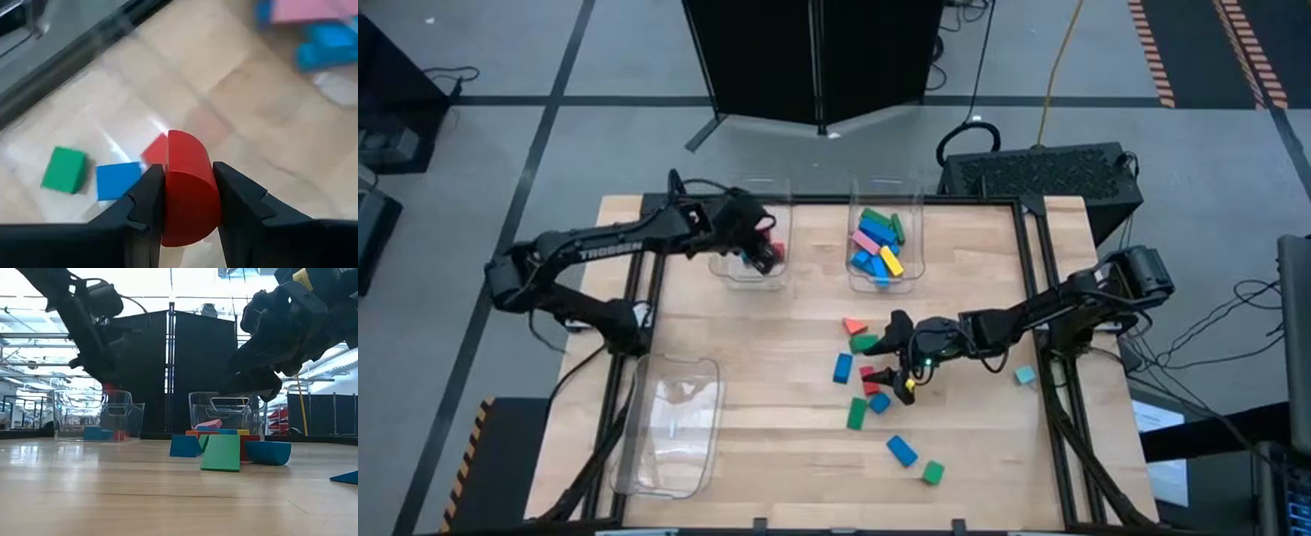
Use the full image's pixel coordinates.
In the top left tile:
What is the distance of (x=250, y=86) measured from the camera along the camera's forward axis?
26.0 centimetres

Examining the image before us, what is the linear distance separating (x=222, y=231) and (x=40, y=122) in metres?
0.22

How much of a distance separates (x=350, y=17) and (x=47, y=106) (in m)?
0.32

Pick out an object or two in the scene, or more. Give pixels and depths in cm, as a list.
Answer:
- red block (182, 185): 8.4 cm

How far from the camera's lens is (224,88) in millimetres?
258

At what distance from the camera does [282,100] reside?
0.26 metres

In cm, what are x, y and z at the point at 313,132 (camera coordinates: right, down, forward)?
(13.4, -0.2, 25.1)

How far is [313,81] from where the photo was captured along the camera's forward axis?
0.27 m

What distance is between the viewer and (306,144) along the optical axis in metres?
0.25

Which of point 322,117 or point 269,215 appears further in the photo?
point 322,117

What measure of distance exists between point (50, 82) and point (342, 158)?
30.0cm

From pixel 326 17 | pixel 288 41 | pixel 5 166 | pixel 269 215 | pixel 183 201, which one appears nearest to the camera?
pixel 269 215

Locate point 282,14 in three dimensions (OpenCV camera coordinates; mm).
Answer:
(102, -119, 248)

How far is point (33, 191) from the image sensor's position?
0.702ft

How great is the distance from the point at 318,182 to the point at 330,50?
0.13m

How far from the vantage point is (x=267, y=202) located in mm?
71

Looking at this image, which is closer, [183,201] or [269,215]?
[269,215]

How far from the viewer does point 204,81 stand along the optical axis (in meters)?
0.26
